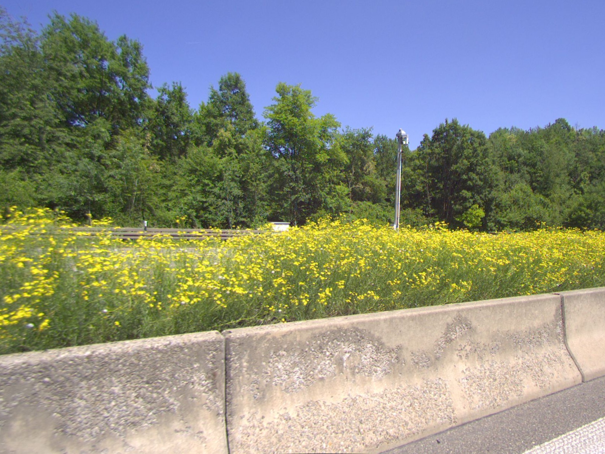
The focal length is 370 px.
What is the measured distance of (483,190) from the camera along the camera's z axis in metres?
36.2

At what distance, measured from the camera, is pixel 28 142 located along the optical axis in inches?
1119

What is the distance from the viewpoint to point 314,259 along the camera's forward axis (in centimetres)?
335

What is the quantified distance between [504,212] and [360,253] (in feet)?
128

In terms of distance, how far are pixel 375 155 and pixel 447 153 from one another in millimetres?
36118

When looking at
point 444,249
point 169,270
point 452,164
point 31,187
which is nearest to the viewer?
point 169,270

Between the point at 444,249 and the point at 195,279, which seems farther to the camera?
the point at 444,249

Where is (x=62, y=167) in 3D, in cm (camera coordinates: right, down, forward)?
(-1663, -402, 2716)

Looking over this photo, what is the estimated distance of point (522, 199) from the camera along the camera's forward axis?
38.8m

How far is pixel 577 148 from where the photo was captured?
2893 inches

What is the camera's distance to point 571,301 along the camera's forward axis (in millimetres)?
3848

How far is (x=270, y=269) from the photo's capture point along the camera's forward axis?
2.80 meters

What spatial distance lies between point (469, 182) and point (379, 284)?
35587 millimetres

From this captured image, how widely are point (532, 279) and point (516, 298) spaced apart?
0.86 metres

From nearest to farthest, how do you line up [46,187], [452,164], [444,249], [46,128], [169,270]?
[169,270]
[444,249]
[46,187]
[46,128]
[452,164]

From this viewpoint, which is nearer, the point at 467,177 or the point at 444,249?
the point at 444,249

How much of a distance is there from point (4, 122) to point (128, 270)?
3298 cm

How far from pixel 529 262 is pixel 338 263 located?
2.51m

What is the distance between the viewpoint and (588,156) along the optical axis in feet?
238

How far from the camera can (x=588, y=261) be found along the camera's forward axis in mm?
4362

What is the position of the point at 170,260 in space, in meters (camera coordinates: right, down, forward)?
(-0.93, 0.23, 2.71)

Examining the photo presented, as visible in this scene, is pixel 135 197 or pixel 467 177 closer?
pixel 135 197

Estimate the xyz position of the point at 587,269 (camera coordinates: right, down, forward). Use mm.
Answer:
(3520, 501, 4374)
